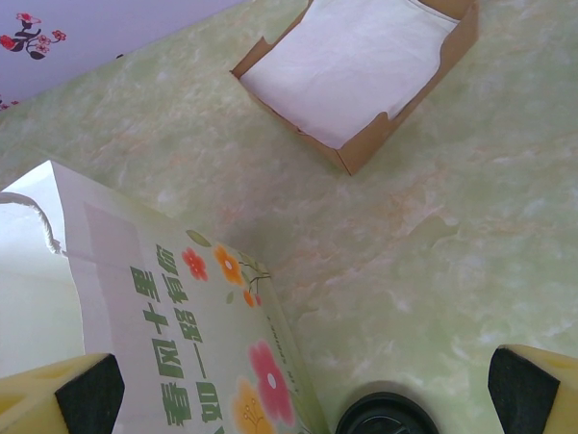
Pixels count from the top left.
Question: Could you estimate how far the lid at (387,425) is from the camera? [cm]
Answer: 30 cm

Question: closer to camera: the spot at (387,43) or the spot at (7,234)?
Answer: the spot at (7,234)

Question: Let me know the depth of the spot at (454,45). [cm]
Answer: 38 cm

Question: Let me know the depth of the spot at (51,96). [cm]
Answer: 74 cm

Question: Find out if the spot at (17,102) is farther than 43 cm from the camera
Answer yes or no.
Answer: yes

Question: I'd like the distance from the camera to the spot at (260,162). [cm]
Answer: 48 cm

